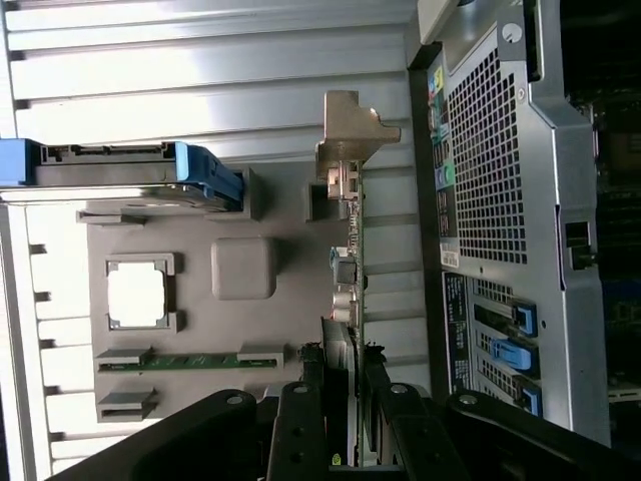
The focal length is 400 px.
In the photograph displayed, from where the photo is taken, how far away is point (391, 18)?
12.74 inches

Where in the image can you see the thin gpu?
[348, 263]

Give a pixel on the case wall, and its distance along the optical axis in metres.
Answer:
(501, 200), 0.210 metres

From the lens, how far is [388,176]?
328 mm

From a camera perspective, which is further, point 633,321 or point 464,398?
point 633,321

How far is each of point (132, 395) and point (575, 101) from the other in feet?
1.39

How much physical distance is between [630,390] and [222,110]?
394mm

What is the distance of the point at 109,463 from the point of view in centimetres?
7.4

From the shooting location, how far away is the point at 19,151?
0.547 ft

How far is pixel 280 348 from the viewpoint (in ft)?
1.03

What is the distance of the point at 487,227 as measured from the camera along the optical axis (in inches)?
8.96

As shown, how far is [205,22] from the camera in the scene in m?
0.32

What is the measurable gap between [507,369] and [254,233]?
20.5 cm

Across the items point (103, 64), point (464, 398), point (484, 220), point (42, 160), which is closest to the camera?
point (464, 398)

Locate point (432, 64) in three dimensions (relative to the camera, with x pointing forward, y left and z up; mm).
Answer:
(297, -85, 137)

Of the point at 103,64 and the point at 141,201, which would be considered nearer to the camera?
the point at 141,201

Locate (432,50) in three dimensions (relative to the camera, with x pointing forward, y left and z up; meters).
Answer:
(0.278, -0.080, 0.138)

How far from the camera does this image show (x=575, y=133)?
6.29 inches

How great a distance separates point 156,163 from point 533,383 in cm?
20.5
